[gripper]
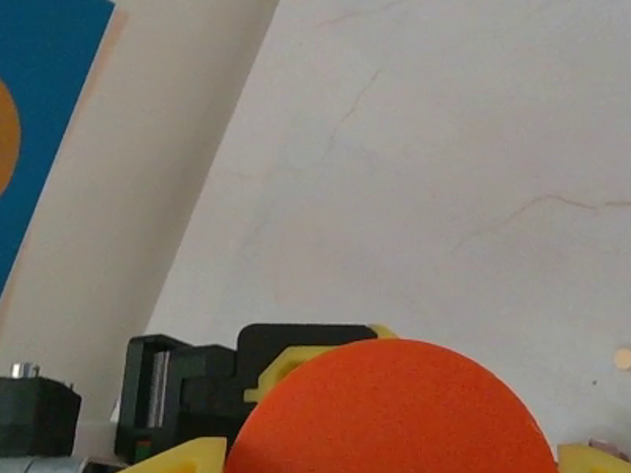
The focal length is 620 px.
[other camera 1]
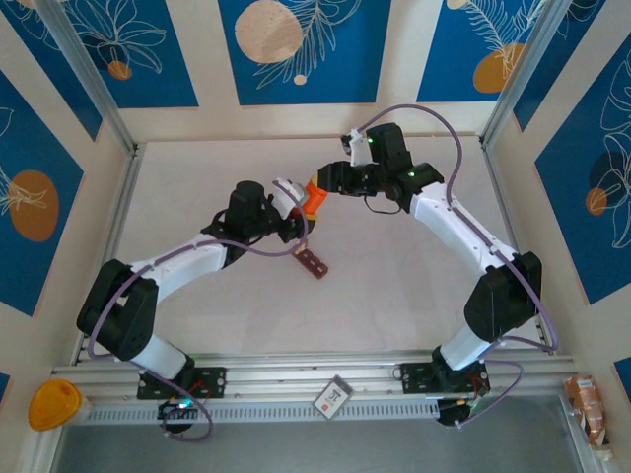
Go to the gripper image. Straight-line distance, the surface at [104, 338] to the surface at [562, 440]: 0.57m.
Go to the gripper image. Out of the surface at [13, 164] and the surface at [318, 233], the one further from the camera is the surface at [13, 164].
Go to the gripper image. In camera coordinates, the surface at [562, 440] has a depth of 0.32m.
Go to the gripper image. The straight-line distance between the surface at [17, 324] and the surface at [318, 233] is 0.37m.
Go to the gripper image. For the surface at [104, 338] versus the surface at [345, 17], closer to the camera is the surface at [345, 17].
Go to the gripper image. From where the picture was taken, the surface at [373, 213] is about 0.49m away.
